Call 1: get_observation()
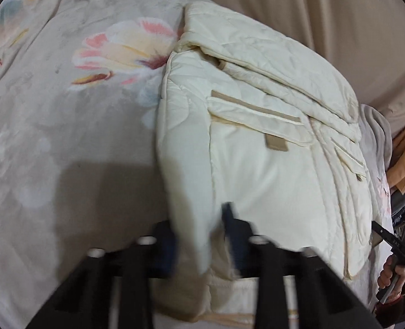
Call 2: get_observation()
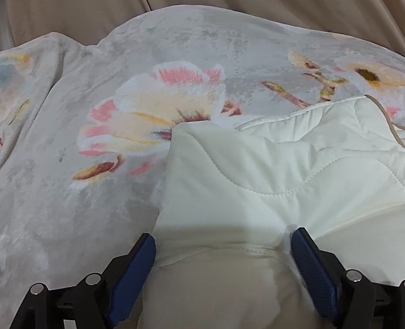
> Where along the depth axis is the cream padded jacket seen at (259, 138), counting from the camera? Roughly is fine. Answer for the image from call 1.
approx. 17 cm
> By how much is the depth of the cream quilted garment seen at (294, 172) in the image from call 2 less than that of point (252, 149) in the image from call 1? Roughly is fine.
3 cm
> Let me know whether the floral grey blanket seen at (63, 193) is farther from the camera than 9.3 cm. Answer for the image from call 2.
yes
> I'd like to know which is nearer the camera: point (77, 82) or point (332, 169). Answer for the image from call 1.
point (77, 82)
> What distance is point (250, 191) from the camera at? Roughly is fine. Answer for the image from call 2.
approx. 12 cm
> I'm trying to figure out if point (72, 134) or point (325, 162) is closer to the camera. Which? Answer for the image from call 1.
point (72, 134)
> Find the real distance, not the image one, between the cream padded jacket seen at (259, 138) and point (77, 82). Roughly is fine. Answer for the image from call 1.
approx. 22 cm
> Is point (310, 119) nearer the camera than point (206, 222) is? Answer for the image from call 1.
no
